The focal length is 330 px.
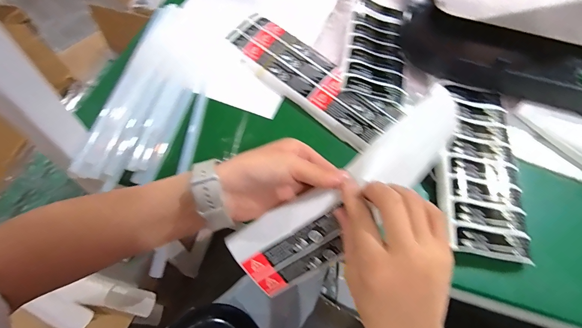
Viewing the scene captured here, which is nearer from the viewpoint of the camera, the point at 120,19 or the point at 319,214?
the point at 319,214

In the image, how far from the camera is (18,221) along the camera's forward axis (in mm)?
287

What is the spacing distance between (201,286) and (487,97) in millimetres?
914

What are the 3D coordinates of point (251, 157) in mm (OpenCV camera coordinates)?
(-34, -5, 284)

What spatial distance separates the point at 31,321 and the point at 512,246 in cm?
88.0

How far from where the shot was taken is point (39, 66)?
1085mm

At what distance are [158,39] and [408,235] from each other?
0.411 meters

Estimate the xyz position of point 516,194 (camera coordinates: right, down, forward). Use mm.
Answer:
(256, 35, 377)

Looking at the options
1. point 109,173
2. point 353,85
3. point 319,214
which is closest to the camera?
point 319,214

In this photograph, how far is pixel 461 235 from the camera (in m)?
0.345

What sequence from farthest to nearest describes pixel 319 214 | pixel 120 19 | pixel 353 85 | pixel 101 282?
pixel 120 19 > pixel 101 282 > pixel 353 85 > pixel 319 214

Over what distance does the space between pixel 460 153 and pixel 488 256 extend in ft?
0.389

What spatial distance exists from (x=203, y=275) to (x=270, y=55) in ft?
2.614

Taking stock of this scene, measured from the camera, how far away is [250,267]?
30.9 centimetres

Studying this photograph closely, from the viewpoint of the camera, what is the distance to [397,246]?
0.756 ft

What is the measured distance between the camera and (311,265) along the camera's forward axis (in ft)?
1.025

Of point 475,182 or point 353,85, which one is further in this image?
point 353,85

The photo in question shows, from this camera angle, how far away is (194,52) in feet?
1.534

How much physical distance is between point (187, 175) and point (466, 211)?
29.2cm

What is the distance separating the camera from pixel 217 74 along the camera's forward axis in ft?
1.530

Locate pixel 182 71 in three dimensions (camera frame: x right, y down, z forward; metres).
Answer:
(-0.147, -0.124, 0.450)

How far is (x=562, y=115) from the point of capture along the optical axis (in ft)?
1.445
